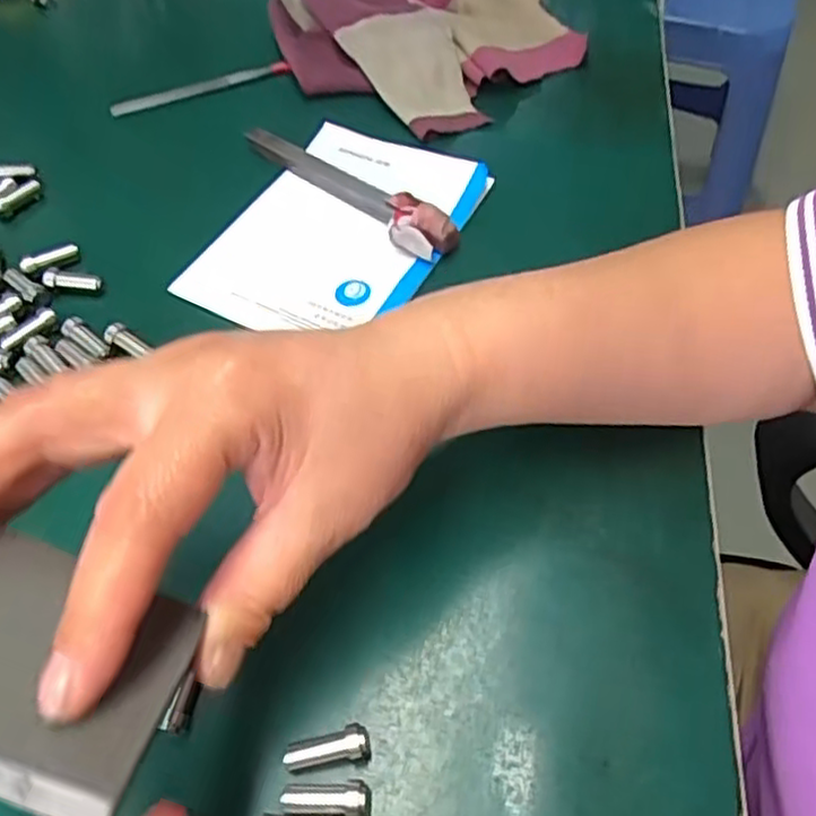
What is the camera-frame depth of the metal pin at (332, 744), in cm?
24.6
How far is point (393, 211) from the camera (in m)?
0.379
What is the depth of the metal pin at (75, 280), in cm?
36.7
